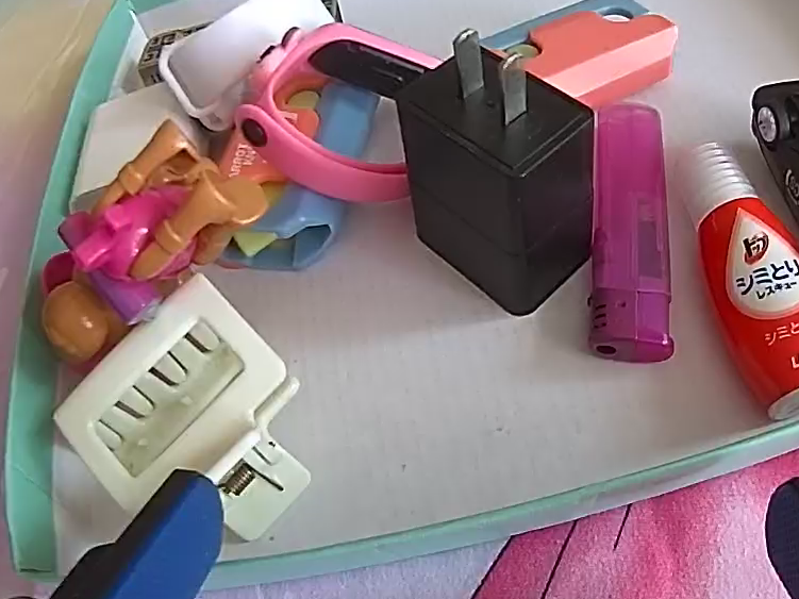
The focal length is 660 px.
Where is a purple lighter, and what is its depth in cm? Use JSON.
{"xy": [631, 236], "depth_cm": 16.1}
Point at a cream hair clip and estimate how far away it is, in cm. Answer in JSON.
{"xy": [167, 396], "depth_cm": 13.1}
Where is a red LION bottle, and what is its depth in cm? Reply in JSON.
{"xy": [768, 279], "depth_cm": 14.3}
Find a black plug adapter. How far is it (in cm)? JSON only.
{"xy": [498, 184], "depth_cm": 12.9}
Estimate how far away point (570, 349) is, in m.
0.16
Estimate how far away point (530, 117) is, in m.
0.13
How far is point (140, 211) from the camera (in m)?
0.11
